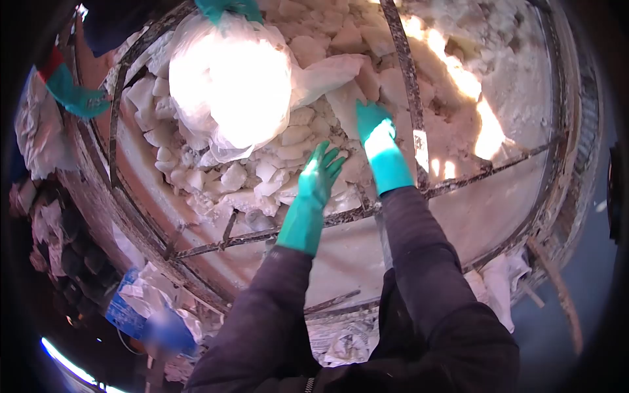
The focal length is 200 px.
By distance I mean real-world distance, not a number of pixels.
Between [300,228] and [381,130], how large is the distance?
10.63 inches

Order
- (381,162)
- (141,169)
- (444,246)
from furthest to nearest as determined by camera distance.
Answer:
(141,169), (381,162), (444,246)

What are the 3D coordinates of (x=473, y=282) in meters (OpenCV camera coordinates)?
(1.047, 0.585, 0.932)

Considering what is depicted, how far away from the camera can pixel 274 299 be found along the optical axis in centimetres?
29.3

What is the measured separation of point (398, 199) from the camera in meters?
0.346

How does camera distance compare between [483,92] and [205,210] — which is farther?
[205,210]

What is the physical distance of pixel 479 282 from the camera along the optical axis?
35.68 inches

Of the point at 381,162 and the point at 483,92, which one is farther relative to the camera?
the point at 483,92

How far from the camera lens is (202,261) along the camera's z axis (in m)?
1.056

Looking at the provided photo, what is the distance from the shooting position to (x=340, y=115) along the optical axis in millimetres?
555

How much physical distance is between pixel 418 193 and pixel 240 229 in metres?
0.748

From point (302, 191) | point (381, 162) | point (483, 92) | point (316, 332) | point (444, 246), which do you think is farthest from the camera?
point (316, 332)

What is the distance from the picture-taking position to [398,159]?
37.7cm

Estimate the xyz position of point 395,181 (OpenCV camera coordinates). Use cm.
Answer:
(15.6, -2.6, 36.9)

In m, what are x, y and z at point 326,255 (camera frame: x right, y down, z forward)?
(0.056, 0.313, 0.999)

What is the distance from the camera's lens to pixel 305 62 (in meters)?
0.478

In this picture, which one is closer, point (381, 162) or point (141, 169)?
point (381, 162)

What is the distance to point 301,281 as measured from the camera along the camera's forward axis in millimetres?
363

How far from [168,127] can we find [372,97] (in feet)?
2.618

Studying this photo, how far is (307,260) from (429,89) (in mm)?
658

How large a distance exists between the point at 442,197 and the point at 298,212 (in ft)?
2.396

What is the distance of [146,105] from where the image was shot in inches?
19.44

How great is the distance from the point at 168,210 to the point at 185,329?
126.3cm
